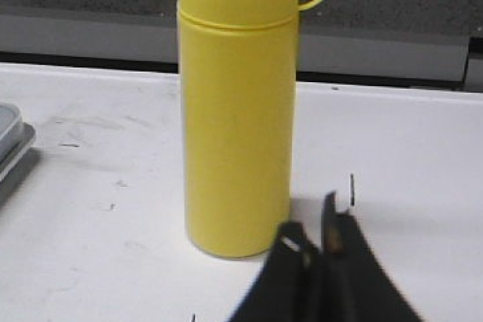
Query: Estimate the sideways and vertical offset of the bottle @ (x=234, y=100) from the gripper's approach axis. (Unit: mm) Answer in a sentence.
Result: Go 41 millimeters to the left and 49 millimeters down.
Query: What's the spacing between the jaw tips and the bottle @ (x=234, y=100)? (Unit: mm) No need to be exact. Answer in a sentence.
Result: Distance is 218 millimeters.
